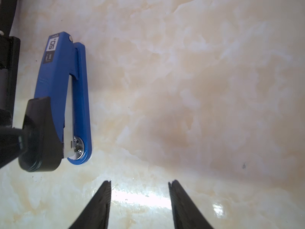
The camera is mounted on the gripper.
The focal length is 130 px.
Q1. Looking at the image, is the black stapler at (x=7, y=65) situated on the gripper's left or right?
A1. left

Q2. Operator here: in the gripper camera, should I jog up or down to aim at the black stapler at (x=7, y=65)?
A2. up

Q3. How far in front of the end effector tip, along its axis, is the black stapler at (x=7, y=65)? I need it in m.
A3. 0.155

